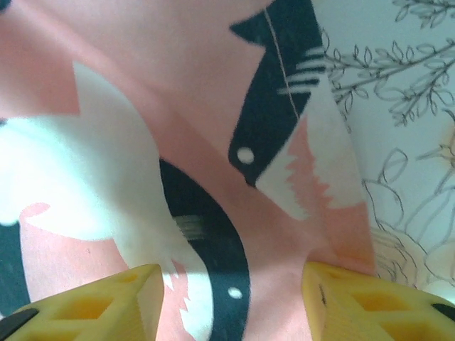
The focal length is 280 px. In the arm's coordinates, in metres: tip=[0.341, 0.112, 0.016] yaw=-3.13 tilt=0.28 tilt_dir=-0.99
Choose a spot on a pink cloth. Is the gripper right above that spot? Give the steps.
Pink cloth: at (214, 142)
Where the gripper would land: (234, 269)
Error right in the image ≈ -0.005 m
Error up in the image ≈ 0.044 m
Image right, in the arm's axes = (cos(yaw), sin(yaw)) = (cos(-3.13), sin(-3.13)) = (-1.000, -0.012)
Image up, in the arm's axes = (-sin(yaw), cos(yaw)) = (0.012, -1.000)
Move = error right · image right + error up · image up = -0.005 · (-1.000, -0.012) + 0.044 · (0.012, -1.000) = (0.006, -0.044) m
Target = tip + move = (0.341, 0.112) + (0.006, -0.044) = (0.347, 0.068) m
Distance to move = √(0.006² + (-0.044)²) = 0.044 m
Lined up (within 0.02 m)? 0.044 ≥ 0.02, so no
